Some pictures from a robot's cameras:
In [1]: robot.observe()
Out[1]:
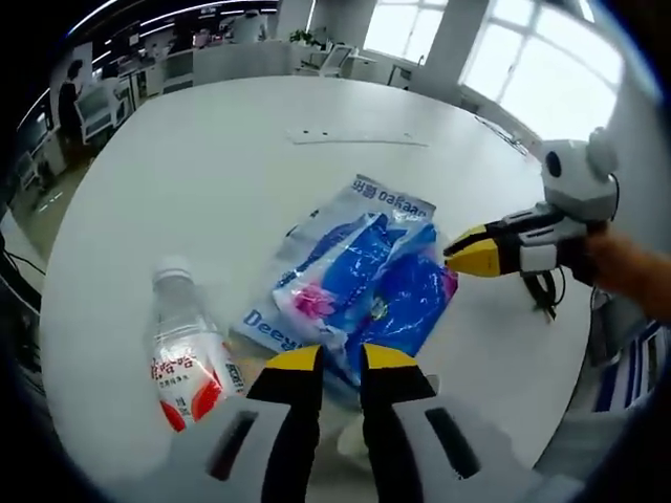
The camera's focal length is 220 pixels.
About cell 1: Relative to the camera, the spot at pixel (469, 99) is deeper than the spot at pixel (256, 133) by 53.1 in.
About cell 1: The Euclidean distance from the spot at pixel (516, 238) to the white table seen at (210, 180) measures 12.8 in.
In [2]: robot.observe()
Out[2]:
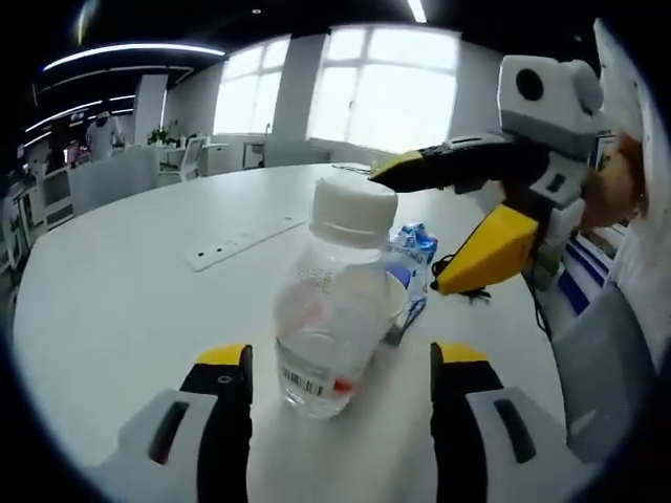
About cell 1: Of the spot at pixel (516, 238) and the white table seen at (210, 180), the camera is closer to the spot at pixel (516, 238).
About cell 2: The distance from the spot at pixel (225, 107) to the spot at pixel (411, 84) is 132.0 in.
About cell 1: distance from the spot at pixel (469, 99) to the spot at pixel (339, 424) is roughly 106.3 in
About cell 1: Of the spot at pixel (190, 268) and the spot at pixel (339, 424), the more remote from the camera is the spot at pixel (190, 268).
